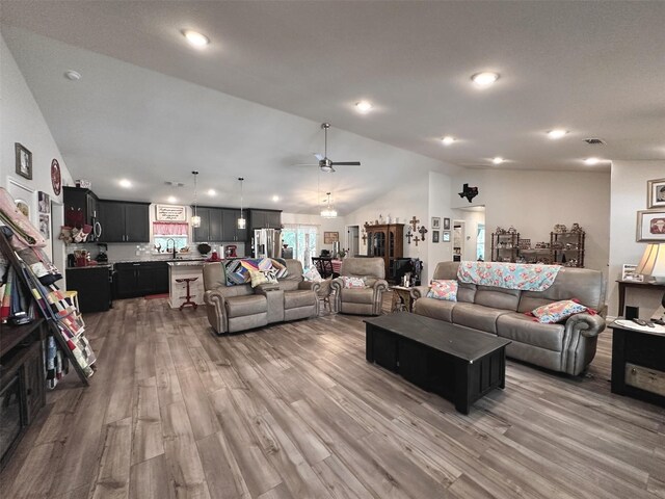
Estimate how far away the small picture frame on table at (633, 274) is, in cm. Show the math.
Edge pixels: (621, 277), (643, 277)
Actual size ≈ 34.0 cm
Size in pixels = 643 − 621 = 22 px
Focal length ≈ 280 px
Distance from the camera = focal length × actual size / size in pixels = 280 × 34.0 / 22 = 432.7 cm
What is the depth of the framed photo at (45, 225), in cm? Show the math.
Edge pixels: (44, 214), (45, 240)
Actual size ≈ 32.7 cm
Size in pixels = √((45 − 44)² + (240 − 214)²) = 26 px
Distance from the camera = focal length × actual size / size in pixels = 280 × 32.7 / 26 = 352.2 cm
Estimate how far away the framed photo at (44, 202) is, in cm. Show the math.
Edge pixels: (43, 192), (44, 214)
Actual size ≈ 28.1 cm
Size in pixels = √((44 − 43)² + (214 − 192)²) = 22 px
Distance from the camera = focal length × actual size / size in pixels = 280 × 28.1 / 22 = 357.6 cm
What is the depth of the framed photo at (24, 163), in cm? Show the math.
Edge pixels: (23, 145), (24, 178)
Actual size ≈ 34.1 cm
Size in pixels = √((24 − 23)² + (178 − 145)²) = 33 px
Distance from the camera = focal length × actual size / size in pixels = 280 × 34.1 / 33 = 289.3 cm
